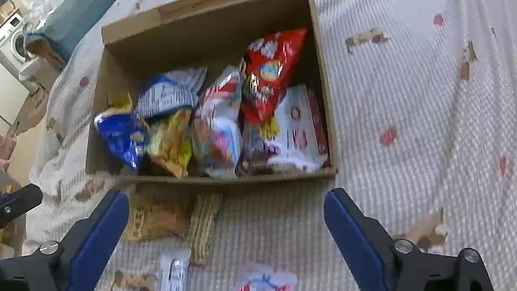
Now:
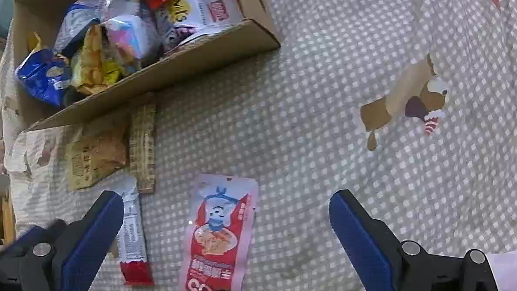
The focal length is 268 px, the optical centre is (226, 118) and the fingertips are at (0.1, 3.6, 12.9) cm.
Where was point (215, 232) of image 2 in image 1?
out of view
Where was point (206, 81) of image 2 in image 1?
[272, 189]
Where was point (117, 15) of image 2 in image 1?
[219, 117]
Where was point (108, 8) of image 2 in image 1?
[214, 109]
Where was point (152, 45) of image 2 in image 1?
[240, 152]
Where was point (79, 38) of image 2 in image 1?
[166, 114]
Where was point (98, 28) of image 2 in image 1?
[188, 113]
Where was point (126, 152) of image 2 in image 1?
[186, 226]
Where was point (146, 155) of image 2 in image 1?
[206, 235]
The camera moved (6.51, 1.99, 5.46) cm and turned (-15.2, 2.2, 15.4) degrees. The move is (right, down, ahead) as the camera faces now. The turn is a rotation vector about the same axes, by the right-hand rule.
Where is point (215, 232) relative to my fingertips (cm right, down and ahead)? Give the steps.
In image 1: out of view, so can't triangulate
Depth by eye: about 19.3 cm
Right of the camera: about -0.8 cm
Down from the camera: about 8.8 cm
From the fingertips = (right, down, depth) - fingertips = (-0.8, 8.8, 19.3) - (0.1, 3.6, 12.9) = (-0.9, 5.2, 6.4) cm
Would closing now pinch that exact spot? no
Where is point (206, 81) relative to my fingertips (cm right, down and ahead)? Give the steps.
In image 1: (272, 189)
Lens distortion: small
With the camera's turn undone = (272, 189) rotated by (15.2, -2.2, -15.4) degrees = (268, 104)
Shift in x = 268 - 206 = 62 px
Pixels from centre = 268 - 226 = 42 px
Depth = (focal length * move right - pixels from centre * move ahead) / shift = (268 * 6.51 - 42 * 5.46) / 62 = (1744.68 - 229.32) / 62 = 1515.36 / 62 = 24.4 cm
Right of the camera = (x - centre x) * depth / focal length = (206 - 226) * 24.4 / 268 = -1.8 cm
Down from the camera = (y - centre y) * depth / focal length = (81 - 118) * 24.4 / 268 = -3.4 cm
From the fingertips = (right, down, depth) - fingertips = (-1.8, -3.4, 24.4) - (0.1, 3.6, 12.9) = (-1.9, -7.0, 11.5) cm
Would closing now pinch that exact spot? no
